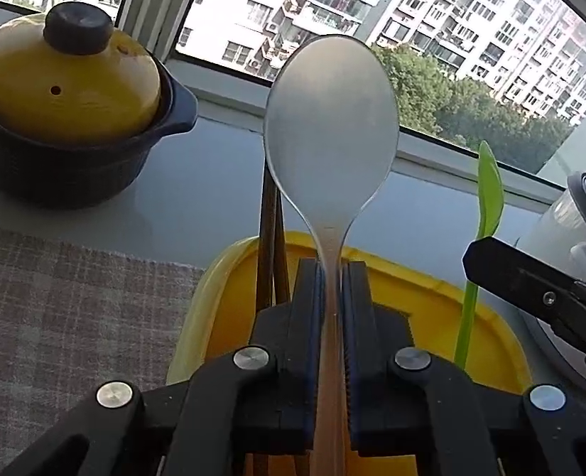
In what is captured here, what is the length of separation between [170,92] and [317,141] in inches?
8.67

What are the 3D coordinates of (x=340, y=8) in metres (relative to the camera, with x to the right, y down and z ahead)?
(0.050, -0.252, 0.434)

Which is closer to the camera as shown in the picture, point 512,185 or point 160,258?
point 160,258

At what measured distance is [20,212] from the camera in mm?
267

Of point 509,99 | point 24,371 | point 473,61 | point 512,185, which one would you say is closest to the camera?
point 24,371

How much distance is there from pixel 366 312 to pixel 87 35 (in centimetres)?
24.8

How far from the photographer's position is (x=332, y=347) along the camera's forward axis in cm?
11.2

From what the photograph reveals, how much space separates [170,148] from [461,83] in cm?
39.7

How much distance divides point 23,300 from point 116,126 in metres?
0.13

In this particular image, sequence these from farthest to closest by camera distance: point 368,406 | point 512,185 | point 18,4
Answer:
point 512,185, point 18,4, point 368,406

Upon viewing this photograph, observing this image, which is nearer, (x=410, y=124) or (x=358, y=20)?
(x=358, y=20)

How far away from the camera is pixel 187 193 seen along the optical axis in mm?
362

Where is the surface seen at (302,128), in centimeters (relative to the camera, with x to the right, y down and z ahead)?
(0.3, -3.3, 12.9)

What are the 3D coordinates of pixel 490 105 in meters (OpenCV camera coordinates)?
(0.292, -0.189, 0.579)

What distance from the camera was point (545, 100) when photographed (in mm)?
588

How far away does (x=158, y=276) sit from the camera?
29.4 cm

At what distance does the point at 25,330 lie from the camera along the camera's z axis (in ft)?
0.73

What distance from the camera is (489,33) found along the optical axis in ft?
1.58

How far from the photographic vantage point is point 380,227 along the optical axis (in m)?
0.46

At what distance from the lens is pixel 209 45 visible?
44.4 centimetres

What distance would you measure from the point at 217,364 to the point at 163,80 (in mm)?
288

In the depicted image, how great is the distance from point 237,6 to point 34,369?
390 millimetres

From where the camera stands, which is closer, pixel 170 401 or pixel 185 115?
pixel 170 401
